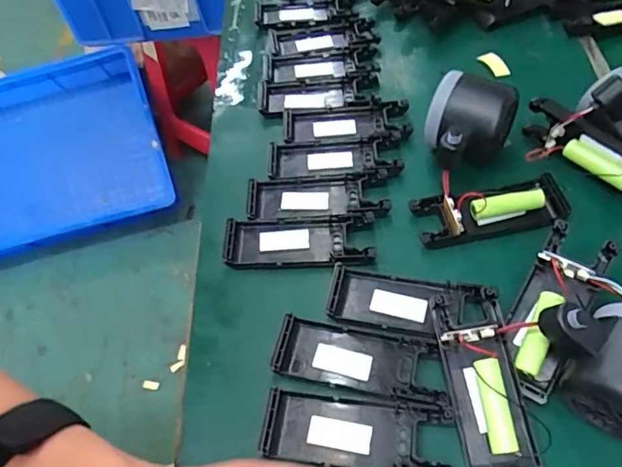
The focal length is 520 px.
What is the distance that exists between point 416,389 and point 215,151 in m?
0.256

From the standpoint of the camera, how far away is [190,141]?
1.425 metres

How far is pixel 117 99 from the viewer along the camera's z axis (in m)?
1.337

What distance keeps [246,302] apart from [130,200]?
3.566ft

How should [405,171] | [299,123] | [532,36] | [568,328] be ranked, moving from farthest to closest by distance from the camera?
[532,36], [299,123], [405,171], [568,328]

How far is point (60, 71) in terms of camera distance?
1.294m

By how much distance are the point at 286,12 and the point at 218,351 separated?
14.73 inches

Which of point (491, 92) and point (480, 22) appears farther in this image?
point (480, 22)

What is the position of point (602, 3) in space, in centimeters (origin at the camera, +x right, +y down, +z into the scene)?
(29.0, -22.8, 51.8)

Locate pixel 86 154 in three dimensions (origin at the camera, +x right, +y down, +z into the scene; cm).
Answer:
(-57.4, -20.1, 135.9)

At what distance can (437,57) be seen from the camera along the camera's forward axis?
1.645 feet

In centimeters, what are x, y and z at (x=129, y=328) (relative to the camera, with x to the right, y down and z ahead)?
(-42.4, 22.3, 122.7)

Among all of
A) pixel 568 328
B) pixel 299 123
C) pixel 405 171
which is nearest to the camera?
pixel 568 328

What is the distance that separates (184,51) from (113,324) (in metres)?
0.722

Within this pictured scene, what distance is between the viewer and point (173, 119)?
4.509ft

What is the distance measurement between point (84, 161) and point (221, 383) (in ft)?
3.960

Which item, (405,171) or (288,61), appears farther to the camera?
(288,61)

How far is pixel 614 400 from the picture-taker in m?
0.246

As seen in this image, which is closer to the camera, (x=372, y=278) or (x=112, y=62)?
(x=372, y=278)

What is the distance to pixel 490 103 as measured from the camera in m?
0.370

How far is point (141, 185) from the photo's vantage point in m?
1.332

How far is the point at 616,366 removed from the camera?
0.251m

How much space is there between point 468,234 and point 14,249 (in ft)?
4.112
